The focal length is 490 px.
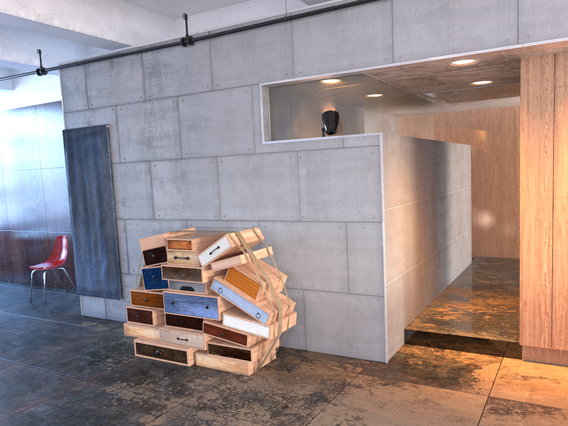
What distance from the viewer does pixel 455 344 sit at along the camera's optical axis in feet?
15.9

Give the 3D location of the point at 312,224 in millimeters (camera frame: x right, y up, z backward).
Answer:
(75, -6, -4847)

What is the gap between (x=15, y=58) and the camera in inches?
261

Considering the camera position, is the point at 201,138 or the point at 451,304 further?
the point at 451,304

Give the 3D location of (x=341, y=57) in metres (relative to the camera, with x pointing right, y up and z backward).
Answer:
(0.33, 1.52, -4.50)

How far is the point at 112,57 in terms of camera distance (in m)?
5.78

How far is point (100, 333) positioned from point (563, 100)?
548cm

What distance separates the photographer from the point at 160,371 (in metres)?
4.65

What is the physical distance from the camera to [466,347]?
189 inches

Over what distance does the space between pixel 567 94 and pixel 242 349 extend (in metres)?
3.57

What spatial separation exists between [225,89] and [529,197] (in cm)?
317

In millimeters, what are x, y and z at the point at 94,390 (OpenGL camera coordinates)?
(-1847, -1459, -4305)

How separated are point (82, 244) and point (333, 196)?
3727 millimetres

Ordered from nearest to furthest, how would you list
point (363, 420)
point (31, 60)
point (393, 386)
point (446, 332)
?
1. point (363, 420)
2. point (393, 386)
3. point (446, 332)
4. point (31, 60)

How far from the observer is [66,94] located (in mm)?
6385

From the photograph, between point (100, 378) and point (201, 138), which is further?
point (201, 138)

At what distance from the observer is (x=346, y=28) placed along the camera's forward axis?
14.6 feet

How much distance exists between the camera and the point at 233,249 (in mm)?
4506

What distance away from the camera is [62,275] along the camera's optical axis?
27.9ft

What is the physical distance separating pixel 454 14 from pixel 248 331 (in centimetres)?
322

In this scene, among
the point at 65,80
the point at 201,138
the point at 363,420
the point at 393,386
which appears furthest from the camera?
the point at 65,80

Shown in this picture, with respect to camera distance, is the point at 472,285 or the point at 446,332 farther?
the point at 472,285

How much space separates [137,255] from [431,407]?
398 centimetres
